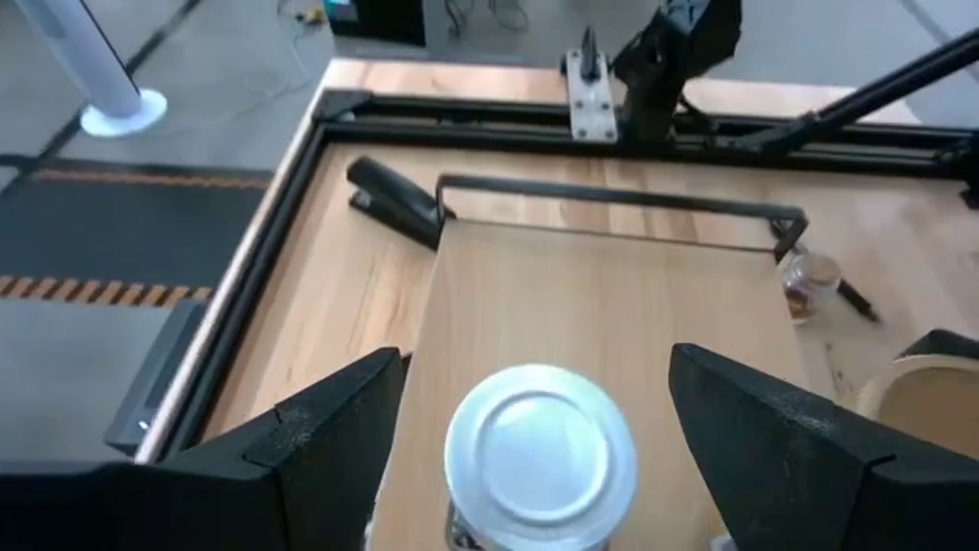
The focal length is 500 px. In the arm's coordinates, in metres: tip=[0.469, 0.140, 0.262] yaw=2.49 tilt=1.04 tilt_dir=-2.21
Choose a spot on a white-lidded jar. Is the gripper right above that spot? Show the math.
White-lidded jar: pixel (537, 449)
Spot straight below the gripper: (536, 393)
Offset right in the picture ≈ 0.000 m
Offset up in the picture ≈ -0.013 m
Picture right, in the arm's axes = (cos(yaw), sin(yaw)) = (cos(2.49), sin(2.49)) = (-0.795, 0.606)
Picture up, in the arm's axes = (-sin(yaw), cos(yaw)) = (-0.606, -0.795)
Move = offset right × picture right + offset up × picture up = 0.000 × (-0.795, 0.606) + (-0.013) × (-0.606, -0.795) = (0.008, 0.010) m
New position = tip + move = (0.469, 0.140) + (0.008, 0.010) = (0.477, 0.150) m
Distance to move = √(0.008² + 0.010²) = 0.013 m
Lined up (within 0.02 m)? 0.013 < 0.02, so yes
